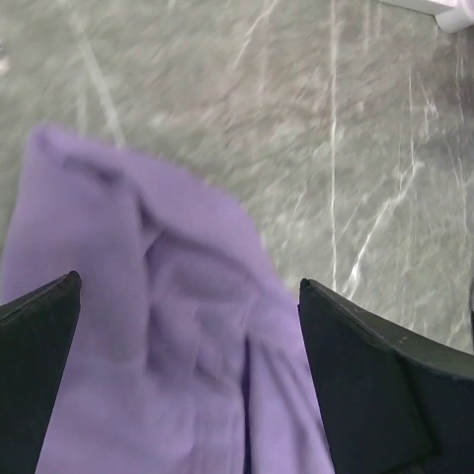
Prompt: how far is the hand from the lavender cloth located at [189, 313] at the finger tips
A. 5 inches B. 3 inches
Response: B. 3 inches

